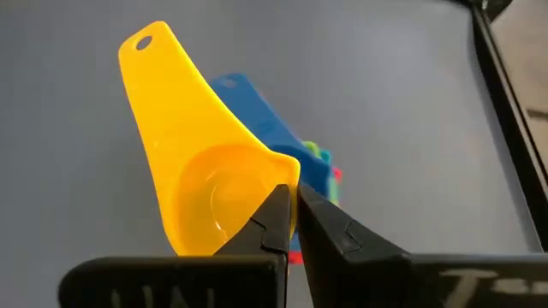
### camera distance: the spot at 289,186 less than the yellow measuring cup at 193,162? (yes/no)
Yes.

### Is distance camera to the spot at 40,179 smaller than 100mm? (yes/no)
No.

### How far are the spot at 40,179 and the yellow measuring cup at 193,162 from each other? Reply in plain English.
About 152mm apart.

